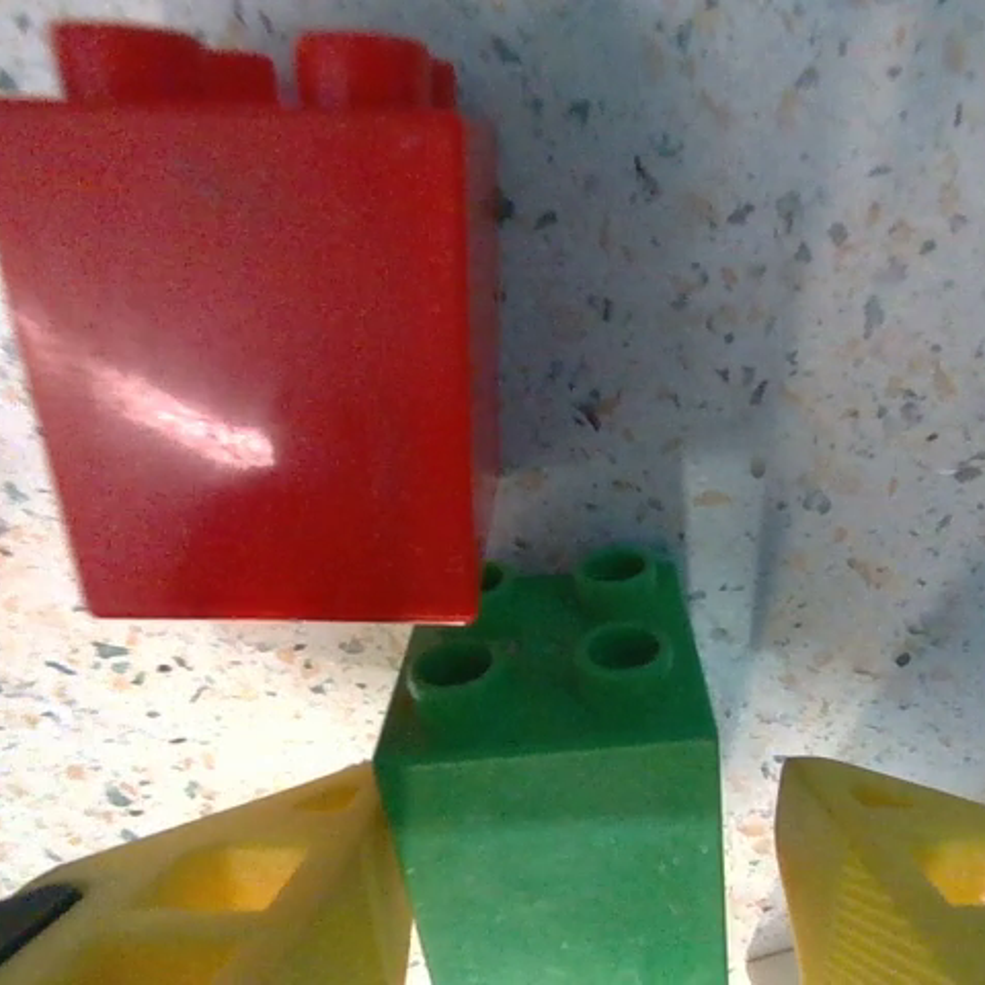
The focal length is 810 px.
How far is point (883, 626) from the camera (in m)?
0.105
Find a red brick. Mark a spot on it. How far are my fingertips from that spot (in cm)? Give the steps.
Where the fingertips would meet: pixel (599, 799), depth ≈ 9.3 cm
Red brick: pixel (257, 349), depth ≈ 5.6 cm
Ahead = object depth − fingertip depth = 5.6 − 9.3 = -3.7 cm
Right of the fingertips ≈ -2.5 cm
Down from the fingertips ≈ -4.5 cm
Total distance = √(ahead² + right² + down²) = √((-3.7)² + (-2.5)² + (-4.5)²) = 6.3 cm
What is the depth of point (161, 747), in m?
0.110
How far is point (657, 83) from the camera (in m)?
0.078
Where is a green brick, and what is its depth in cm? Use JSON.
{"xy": [555, 801], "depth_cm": 7.6}
